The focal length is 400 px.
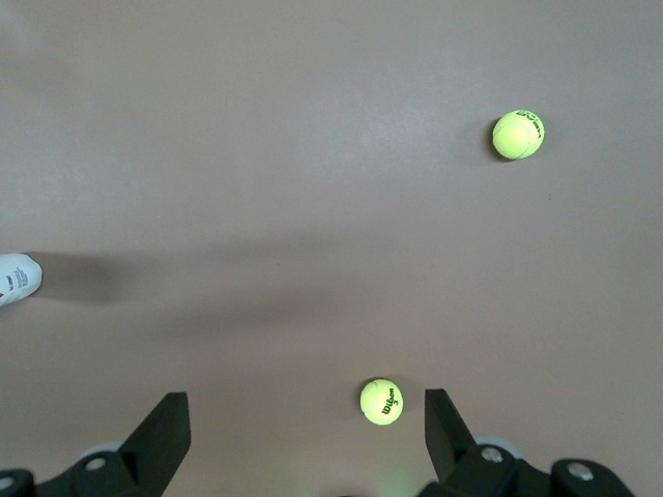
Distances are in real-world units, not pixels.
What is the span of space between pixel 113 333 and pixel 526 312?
67.4 cm

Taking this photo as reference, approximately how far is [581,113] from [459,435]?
0.62 meters

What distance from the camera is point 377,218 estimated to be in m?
0.61

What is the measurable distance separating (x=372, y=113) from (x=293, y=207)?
0.18 meters

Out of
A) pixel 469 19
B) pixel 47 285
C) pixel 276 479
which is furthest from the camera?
pixel 276 479

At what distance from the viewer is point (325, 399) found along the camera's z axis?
2.211 ft

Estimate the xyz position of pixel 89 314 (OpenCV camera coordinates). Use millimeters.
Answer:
(-400, 105, 652)

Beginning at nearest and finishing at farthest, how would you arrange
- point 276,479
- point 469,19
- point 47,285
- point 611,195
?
point 469,19
point 611,195
point 47,285
point 276,479

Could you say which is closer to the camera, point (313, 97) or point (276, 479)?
point (313, 97)

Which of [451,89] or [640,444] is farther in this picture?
[640,444]

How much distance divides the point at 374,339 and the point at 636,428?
1.557 ft

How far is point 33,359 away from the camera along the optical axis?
2.194 feet

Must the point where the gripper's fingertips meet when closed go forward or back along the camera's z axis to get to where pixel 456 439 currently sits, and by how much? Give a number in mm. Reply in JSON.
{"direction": "back", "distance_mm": 48}

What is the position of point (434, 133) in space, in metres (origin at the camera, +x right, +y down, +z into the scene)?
(0.148, -0.172, 0.587)

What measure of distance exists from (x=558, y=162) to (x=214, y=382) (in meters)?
0.65

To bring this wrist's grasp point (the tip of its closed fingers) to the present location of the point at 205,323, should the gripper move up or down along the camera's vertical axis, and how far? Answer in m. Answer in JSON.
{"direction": "down", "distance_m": 0.060}

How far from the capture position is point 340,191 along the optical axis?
0.61 m

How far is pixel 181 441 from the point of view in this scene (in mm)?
152

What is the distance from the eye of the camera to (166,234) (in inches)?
24.57

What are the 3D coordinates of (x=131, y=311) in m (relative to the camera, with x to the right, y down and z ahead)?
(-0.331, 0.100, 0.650)

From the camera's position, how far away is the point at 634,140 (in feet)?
1.91

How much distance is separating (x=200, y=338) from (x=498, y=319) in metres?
0.48

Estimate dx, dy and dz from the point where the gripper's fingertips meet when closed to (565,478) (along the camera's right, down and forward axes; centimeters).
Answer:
(6.5, -0.6, -7.0)

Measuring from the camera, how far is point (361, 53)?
0.57 metres

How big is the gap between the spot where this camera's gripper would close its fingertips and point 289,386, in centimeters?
53.8

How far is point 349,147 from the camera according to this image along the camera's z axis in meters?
0.59

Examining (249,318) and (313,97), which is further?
(249,318)
